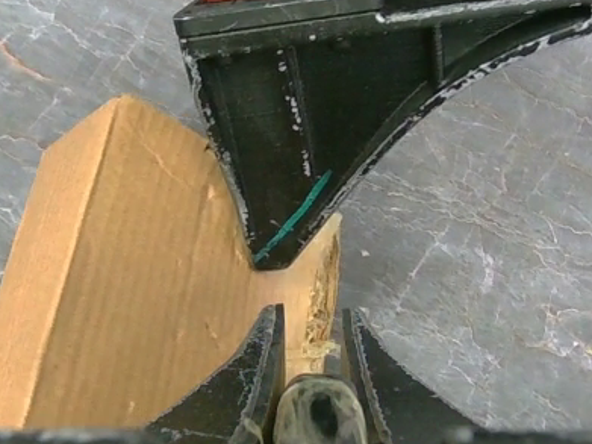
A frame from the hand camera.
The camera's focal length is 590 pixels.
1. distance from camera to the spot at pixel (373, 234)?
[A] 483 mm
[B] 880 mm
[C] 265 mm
C
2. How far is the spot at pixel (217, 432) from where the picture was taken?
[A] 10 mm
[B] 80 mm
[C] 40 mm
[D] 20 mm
B
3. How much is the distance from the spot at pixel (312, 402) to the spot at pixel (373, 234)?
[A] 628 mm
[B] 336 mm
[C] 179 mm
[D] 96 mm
C
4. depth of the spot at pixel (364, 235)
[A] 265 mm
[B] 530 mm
A
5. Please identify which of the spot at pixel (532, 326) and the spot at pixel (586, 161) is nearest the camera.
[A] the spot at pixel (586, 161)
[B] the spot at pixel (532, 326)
B
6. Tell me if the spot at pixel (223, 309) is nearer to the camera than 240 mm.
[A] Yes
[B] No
A
